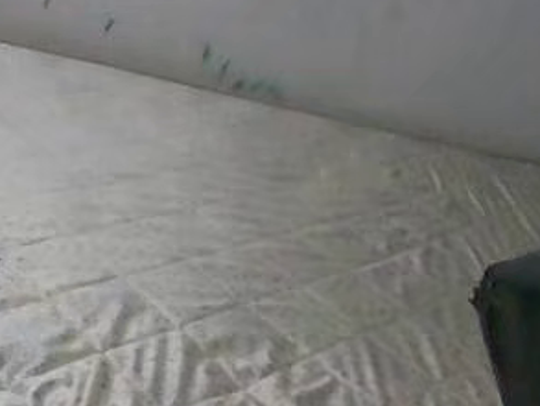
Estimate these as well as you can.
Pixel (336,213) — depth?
around 107.7 centimeters
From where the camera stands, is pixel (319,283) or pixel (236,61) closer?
pixel (319,283)
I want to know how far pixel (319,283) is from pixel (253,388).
around 22.9 centimeters
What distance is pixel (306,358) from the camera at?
around 76.1 centimeters
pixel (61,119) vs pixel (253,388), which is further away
pixel (61,119)
